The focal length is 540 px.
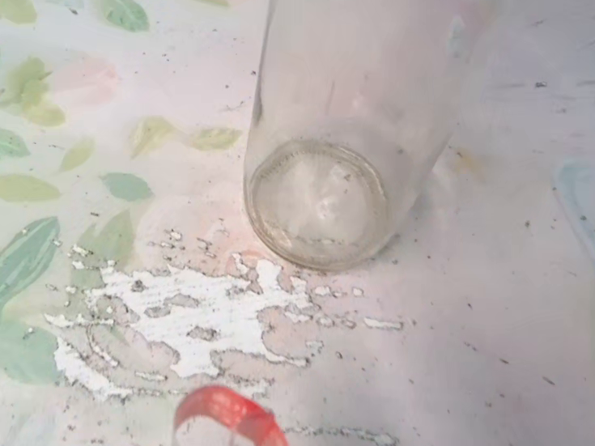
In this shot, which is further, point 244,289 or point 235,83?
point 235,83

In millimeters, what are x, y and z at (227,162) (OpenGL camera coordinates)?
(-38, 30, -284)

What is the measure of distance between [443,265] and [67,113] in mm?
205

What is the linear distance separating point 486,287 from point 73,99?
0.228 metres

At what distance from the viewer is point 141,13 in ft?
1.102

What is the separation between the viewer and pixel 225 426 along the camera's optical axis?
213 mm

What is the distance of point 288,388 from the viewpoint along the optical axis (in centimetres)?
22.8

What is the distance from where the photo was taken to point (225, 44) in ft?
1.095

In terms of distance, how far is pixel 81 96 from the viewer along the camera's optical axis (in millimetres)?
288

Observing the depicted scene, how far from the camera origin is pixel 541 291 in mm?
282

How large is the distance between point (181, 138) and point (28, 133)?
82 mm

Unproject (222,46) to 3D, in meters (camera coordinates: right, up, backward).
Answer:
(-0.048, 0.103, -0.333)

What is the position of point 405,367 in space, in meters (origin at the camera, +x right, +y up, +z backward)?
(0.041, -0.055, -0.245)

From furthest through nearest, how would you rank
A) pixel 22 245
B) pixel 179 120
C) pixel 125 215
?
pixel 179 120 > pixel 125 215 > pixel 22 245

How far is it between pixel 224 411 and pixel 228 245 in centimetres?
7.2

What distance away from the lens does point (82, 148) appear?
0.269m

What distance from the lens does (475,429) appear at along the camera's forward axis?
0.779 feet

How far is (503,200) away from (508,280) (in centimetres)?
4.5

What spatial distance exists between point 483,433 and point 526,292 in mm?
70

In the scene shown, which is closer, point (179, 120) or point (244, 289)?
point (244, 289)

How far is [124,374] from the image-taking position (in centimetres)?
21.4

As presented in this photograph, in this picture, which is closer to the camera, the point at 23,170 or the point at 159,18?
the point at 23,170

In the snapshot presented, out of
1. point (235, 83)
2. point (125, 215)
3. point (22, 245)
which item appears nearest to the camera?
point (22, 245)
